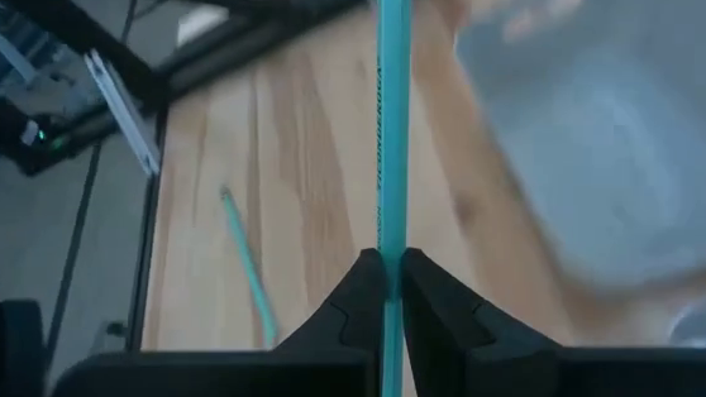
Question: Which one is more in the foreground, the surface at (206, 290) or the surface at (634, 325)?
Answer: It looks like the surface at (634, 325) is nearer.

Question: So which is further, the surface at (146, 286) or the surface at (286, 302)?
Answer: The more distant is the surface at (146, 286).

Question: Can you tell how far the surface at (472, 296) is from the camera? A rough figure will do.
Answer: I'd say 77 millimetres.

Question: the depth at the surface at (401, 132)? A rough figure will do.
Answer: 99 millimetres, roughly.

